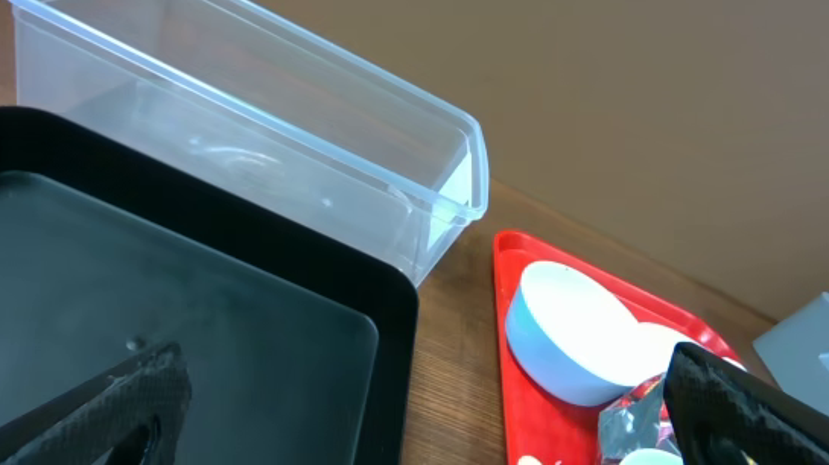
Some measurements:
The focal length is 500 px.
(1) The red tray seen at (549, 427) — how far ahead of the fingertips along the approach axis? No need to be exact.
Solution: 16 centimeters
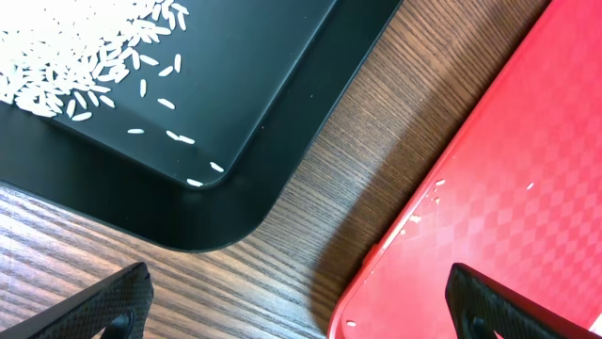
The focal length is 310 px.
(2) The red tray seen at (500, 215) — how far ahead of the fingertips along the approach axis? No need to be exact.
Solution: 10 centimeters
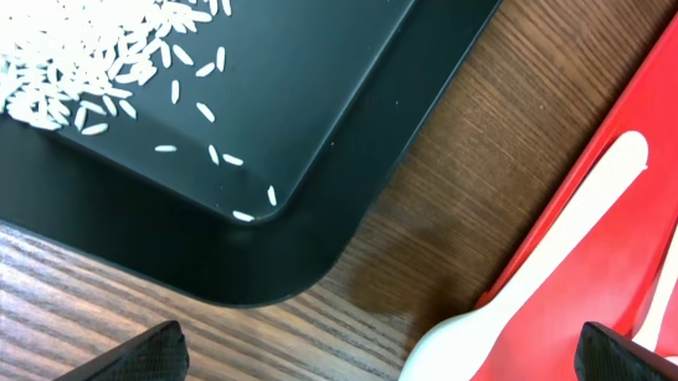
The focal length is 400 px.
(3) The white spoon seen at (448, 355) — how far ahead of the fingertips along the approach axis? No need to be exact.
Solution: 4 centimeters
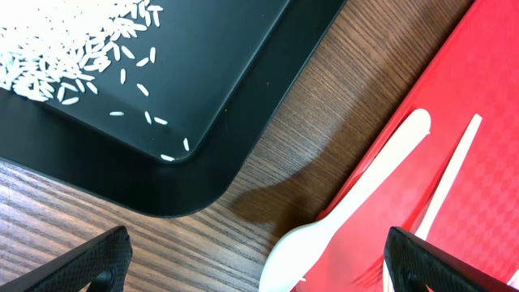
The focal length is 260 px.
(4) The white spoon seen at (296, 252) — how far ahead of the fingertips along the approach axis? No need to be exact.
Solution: 4 centimeters
